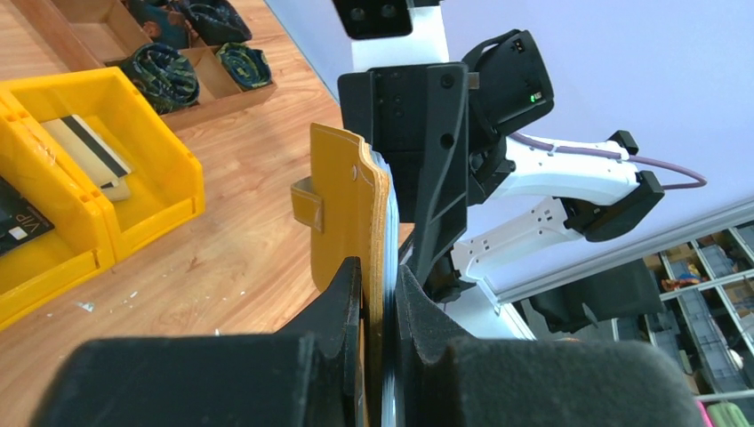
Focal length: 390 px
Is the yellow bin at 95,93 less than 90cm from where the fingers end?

yes

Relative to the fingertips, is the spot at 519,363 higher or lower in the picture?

lower

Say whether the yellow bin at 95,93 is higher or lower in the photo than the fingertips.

higher

